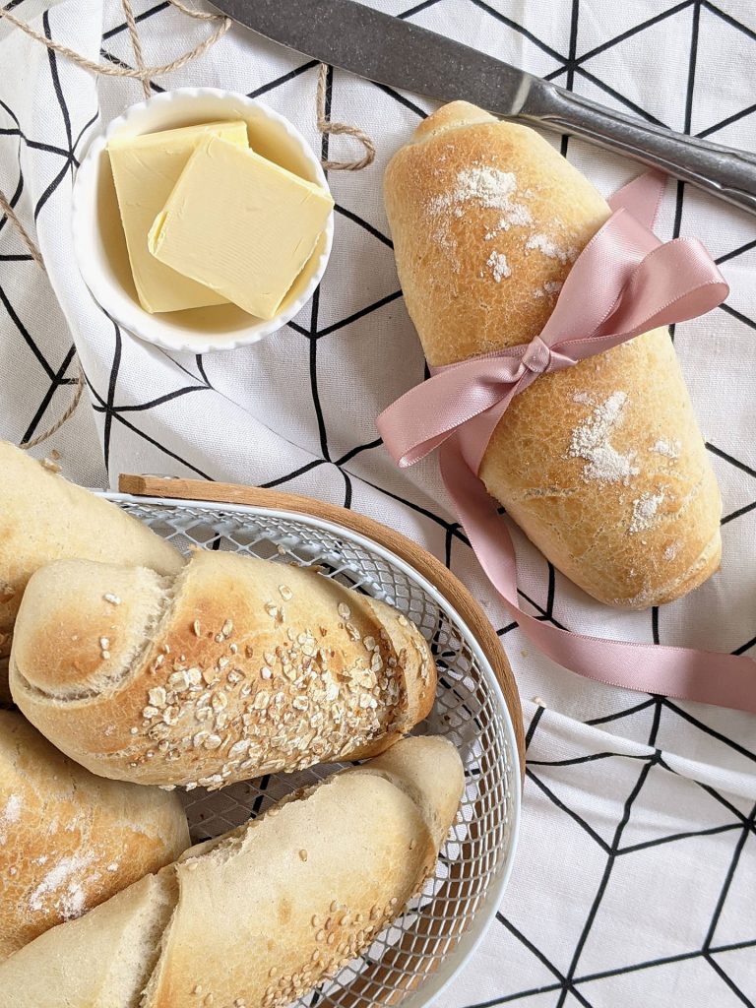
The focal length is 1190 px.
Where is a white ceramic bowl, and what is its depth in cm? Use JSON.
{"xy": [112, 241], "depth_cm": 34.9}
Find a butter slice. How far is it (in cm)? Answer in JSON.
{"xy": [151, 196], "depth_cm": 33.5}
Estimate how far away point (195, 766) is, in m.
0.29
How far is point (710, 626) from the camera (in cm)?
36.2
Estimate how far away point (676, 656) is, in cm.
35.4
